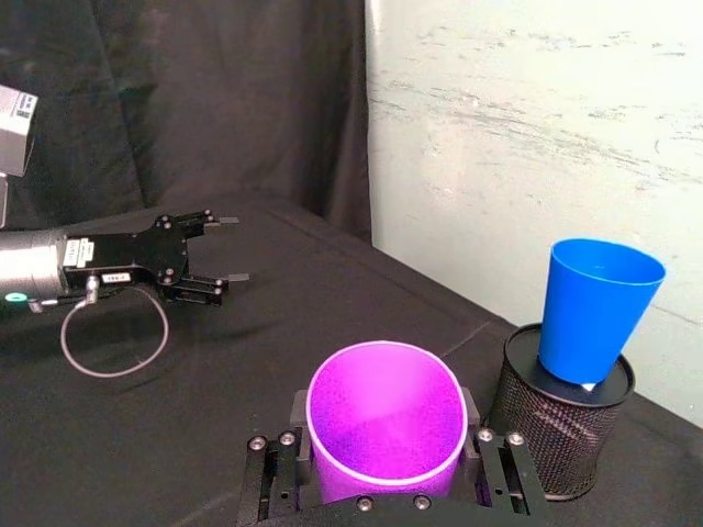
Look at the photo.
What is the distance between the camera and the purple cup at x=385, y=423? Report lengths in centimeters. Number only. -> 16.4
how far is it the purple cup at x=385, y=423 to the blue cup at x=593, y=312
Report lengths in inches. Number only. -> 6.2
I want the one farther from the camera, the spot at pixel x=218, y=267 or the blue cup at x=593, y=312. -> spot at pixel x=218, y=267
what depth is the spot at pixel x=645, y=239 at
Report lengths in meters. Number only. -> 0.605
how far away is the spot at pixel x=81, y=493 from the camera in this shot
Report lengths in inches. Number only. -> 12.2
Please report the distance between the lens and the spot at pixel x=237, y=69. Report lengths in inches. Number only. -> 32.0
